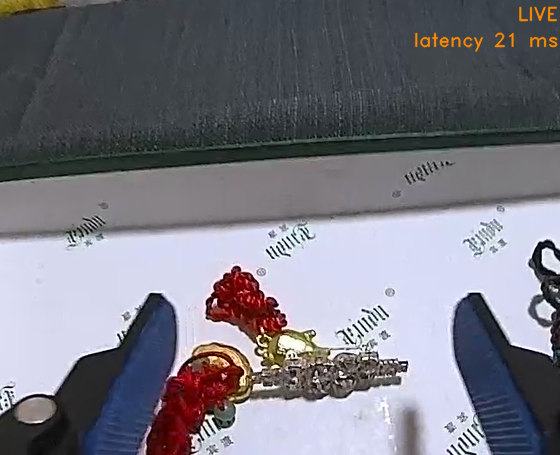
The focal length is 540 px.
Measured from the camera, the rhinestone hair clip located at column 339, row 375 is 0.158 metres away.
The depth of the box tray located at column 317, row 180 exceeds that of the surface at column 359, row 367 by 0.026 metres.
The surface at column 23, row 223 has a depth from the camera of 0.191 metres.
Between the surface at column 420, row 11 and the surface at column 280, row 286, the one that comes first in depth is the surface at column 280, row 286.
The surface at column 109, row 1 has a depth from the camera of 0.372 metres.
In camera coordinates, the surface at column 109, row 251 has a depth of 0.190 metres.
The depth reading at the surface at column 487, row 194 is 0.194 metres.
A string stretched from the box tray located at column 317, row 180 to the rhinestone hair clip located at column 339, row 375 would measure 0.067 metres.
